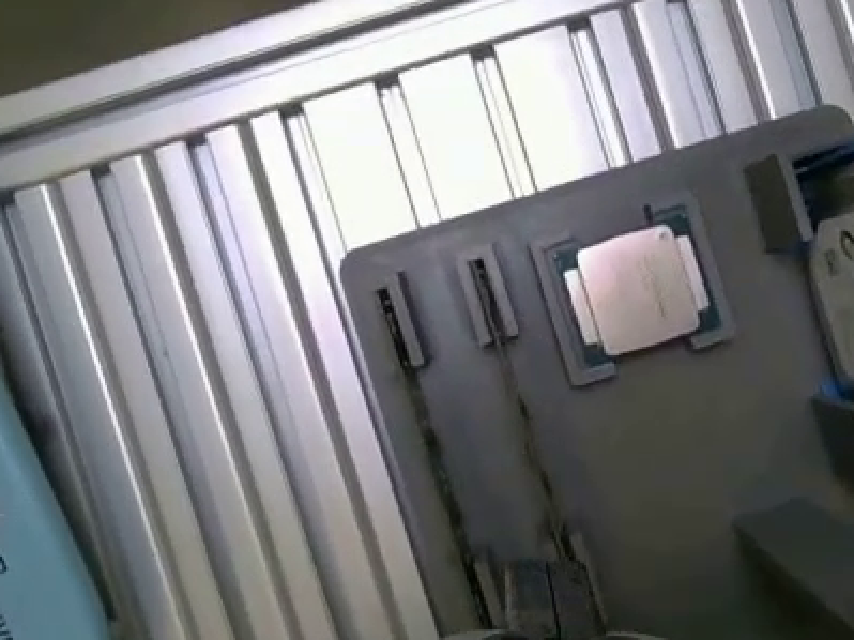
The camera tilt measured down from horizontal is 86 degrees.
